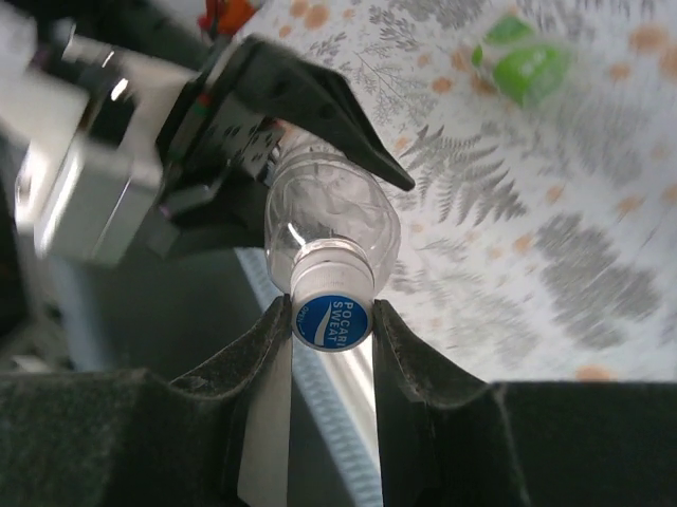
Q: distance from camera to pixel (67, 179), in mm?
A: 114mm
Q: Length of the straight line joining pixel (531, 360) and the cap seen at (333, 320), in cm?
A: 32.7cm
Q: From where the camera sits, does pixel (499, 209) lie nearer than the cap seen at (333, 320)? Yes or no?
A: no
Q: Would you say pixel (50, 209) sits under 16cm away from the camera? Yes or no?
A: yes
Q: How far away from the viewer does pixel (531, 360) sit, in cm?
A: 39.6cm
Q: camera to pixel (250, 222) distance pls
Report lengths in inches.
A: 8.4in
